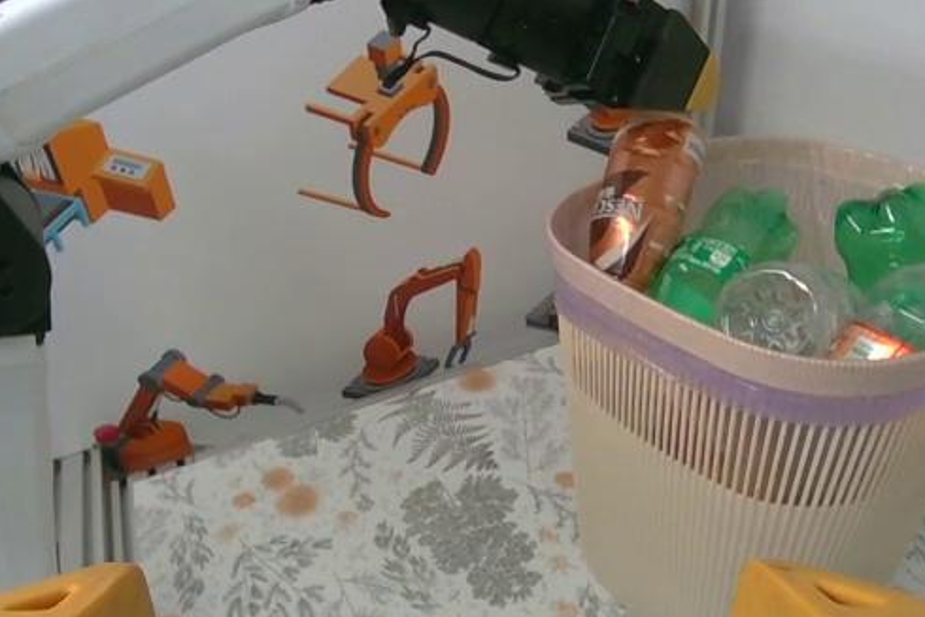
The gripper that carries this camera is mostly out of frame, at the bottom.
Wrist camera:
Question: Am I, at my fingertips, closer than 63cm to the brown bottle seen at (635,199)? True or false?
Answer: true

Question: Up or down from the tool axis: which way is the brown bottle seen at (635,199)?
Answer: down

